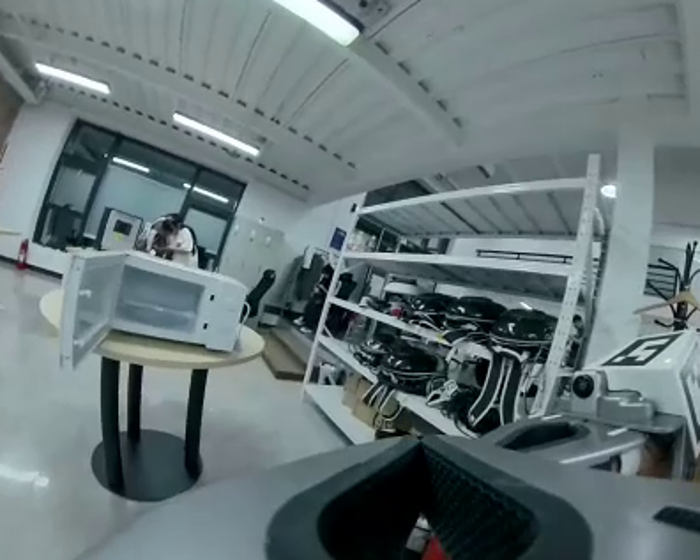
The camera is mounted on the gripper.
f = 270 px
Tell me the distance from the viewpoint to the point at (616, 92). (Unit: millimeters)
Around 1140 millimeters.
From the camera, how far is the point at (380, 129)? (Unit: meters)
Around 3.047 meters.
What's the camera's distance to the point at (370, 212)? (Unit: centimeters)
Around 256.1 centimeters.
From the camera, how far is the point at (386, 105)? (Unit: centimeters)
Around 258.4 centimeters.
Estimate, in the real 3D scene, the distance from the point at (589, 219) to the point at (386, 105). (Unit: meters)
Around 2.422 meters.
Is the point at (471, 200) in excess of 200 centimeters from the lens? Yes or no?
No.
